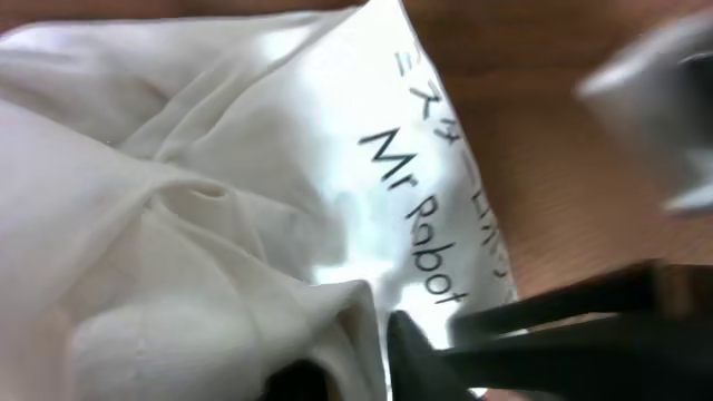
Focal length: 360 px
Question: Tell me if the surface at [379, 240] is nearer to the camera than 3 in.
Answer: No

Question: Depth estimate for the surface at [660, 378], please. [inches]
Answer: 2.6 in

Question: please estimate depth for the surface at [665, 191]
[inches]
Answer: 10.2 in

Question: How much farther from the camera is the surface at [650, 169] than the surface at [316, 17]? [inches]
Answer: 4.6 in

